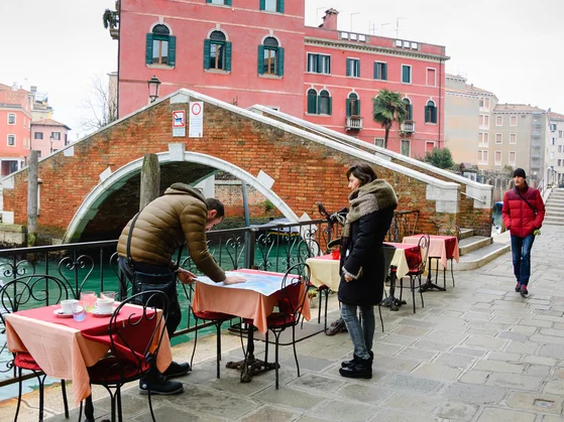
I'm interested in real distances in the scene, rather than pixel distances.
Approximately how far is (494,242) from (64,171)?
10.4 meters

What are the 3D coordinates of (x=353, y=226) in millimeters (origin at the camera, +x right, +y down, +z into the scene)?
(442, 93, 3771)

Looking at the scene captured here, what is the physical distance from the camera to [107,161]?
14.5 m

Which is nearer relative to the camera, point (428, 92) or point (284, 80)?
point (284, 80)

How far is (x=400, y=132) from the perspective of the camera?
32.2 meters

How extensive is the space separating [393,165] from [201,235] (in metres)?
6.79

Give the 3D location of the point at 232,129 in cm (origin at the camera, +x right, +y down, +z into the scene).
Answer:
(-97, -160, 1202)

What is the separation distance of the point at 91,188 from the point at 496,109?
55.7 metres

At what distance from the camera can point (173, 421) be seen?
10.3 feet

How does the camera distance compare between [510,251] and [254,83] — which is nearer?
[510,251]

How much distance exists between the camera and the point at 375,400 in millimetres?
3475

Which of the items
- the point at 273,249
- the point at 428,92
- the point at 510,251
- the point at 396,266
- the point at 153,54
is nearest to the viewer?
the point at 396,266

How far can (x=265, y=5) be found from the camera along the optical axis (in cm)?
2391

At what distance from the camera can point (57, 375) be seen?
2691 millimetres

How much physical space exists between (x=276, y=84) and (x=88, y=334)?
22067 mm

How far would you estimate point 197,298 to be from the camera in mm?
3870

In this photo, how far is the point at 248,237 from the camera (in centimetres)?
537

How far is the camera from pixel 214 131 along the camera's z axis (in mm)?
12360

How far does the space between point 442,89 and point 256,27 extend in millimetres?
14086

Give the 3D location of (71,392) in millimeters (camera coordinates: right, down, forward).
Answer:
(-1297, 1118, 3775)

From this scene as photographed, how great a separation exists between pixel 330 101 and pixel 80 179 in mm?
17754

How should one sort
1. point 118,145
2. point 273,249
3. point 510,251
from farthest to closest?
point 273,249 → point 118,145 → point 510,251

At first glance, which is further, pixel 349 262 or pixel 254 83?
pixel 254 83
